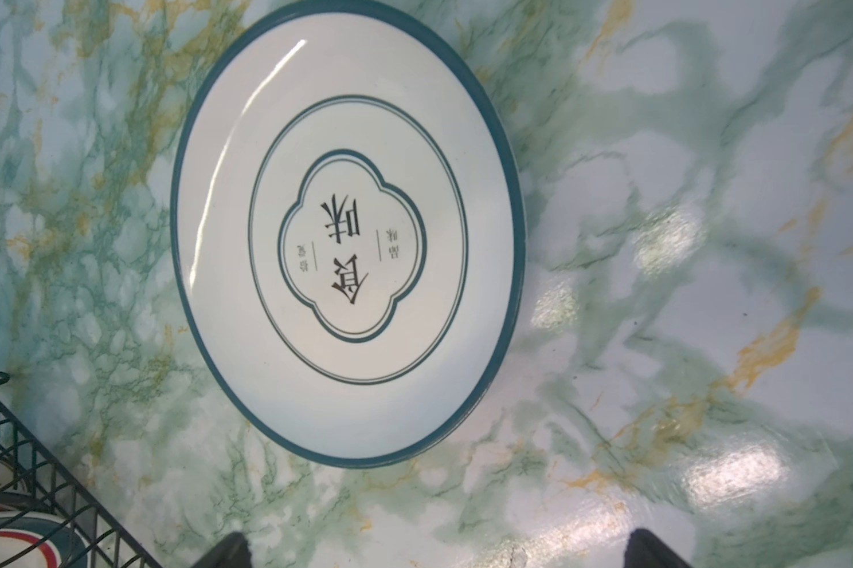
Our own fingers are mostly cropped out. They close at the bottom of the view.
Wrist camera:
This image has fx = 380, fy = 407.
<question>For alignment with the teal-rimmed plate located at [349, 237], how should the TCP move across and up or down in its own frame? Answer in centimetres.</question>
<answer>left 3.7 cm, up 4.6 cm</answer>
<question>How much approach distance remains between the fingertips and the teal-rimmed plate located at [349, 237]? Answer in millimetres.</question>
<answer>113 mm</answer>
